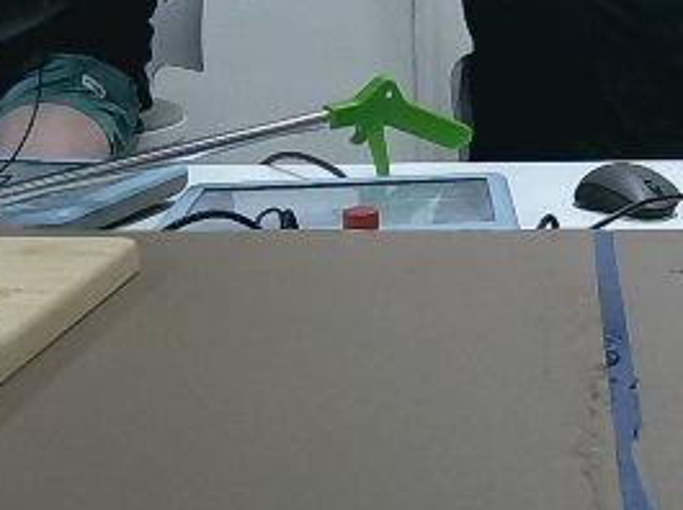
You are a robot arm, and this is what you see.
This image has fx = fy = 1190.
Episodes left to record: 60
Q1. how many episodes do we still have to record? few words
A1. 60 episodes left

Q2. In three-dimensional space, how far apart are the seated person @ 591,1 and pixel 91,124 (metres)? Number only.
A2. 0.67

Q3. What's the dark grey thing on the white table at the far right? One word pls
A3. Mouse

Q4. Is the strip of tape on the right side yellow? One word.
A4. No

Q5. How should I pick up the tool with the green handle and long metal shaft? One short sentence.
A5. Grip it firmly by the green handle and keep the long shaft clear of the people nearby.

